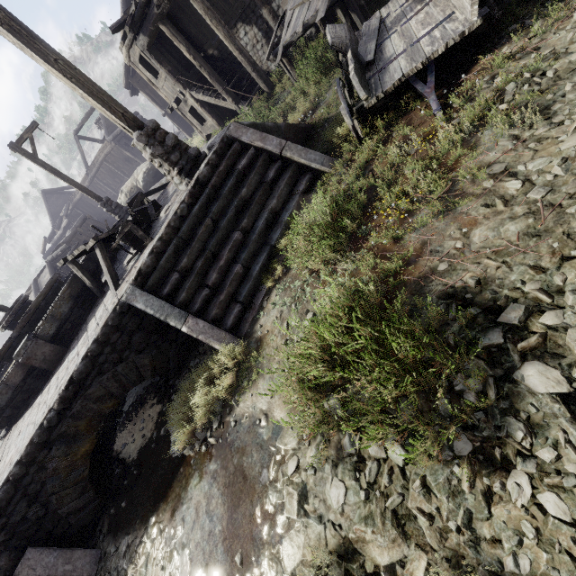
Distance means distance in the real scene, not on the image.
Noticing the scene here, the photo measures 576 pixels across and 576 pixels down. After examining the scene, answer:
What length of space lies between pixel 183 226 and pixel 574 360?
17.6ft

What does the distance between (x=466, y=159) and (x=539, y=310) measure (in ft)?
6.36

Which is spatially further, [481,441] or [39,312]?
[39,312]

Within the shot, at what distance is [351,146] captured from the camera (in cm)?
503

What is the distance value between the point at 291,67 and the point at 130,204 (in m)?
6.81

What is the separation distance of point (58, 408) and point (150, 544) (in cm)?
245

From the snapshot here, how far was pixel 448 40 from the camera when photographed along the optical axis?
362 cm

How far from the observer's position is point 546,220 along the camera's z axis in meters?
2.38

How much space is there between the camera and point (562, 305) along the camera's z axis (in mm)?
2041

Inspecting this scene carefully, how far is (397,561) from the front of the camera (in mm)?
1991

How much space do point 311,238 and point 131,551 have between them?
16.5 ft

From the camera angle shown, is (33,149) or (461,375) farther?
(33,149)

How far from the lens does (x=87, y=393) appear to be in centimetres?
472

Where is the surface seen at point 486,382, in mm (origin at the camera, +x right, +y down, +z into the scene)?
(1466, 701, 2127)

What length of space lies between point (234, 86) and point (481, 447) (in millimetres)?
18324

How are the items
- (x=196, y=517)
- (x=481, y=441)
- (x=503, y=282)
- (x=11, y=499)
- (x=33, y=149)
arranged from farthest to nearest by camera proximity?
(x=33, y=149), (x=11, y=499), (x=196, y=517), (x=503, y=282), (x=481, y=441)

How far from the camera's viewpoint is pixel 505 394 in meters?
2.02

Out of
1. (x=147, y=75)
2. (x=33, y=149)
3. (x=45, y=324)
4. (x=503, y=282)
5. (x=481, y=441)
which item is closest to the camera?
(x=481, y=441)

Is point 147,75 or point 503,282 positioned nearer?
point 503,282

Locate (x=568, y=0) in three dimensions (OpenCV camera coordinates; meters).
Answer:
(3.24, -3.32, 3.32)

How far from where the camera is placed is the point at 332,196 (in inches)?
191

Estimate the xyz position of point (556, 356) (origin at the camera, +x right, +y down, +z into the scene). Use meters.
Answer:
(1.80, 0.46, 1.93)

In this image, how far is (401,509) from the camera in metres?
2.11
